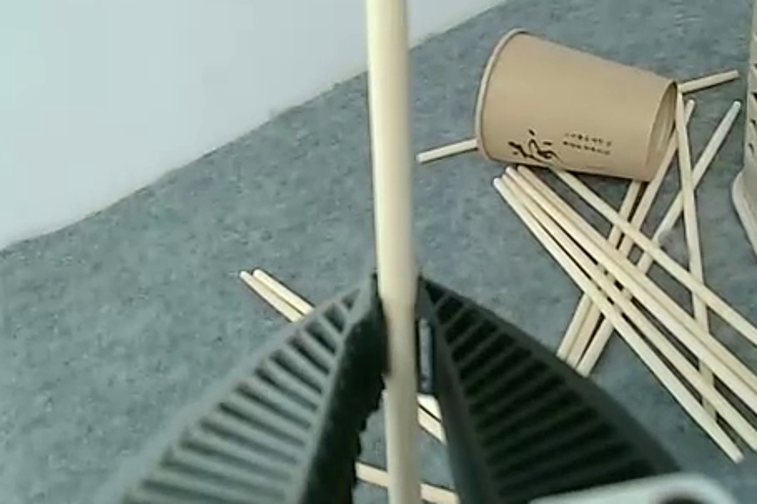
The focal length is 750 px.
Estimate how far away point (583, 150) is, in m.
0.390
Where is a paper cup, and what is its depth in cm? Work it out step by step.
Pixel: (531, 117)
Edges: (479, 86), (667, 145)
Size in pixels = sqrt((667 - 479)**2 + (145 - 86)**2) = 197 px
Actual size ~ 10.4 cm
Distance from the camera = focal length * actual size / size in pixels = 750 * 10.4 / 197 = 39.6 cm
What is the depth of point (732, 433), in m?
0.287
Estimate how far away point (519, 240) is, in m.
0.367
